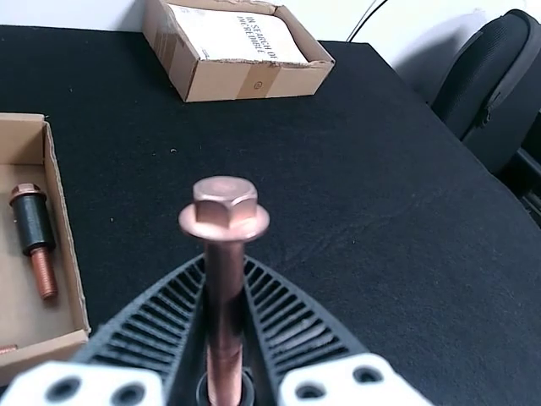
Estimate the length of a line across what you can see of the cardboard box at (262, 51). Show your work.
Real span ≈ 20.1 cm
Endpoints: (155, 51), (325, 51)
Apparent span = 325 - 155 = 170 px
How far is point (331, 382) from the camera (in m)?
0.072
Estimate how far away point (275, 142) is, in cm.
40.4
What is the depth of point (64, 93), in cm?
33.2
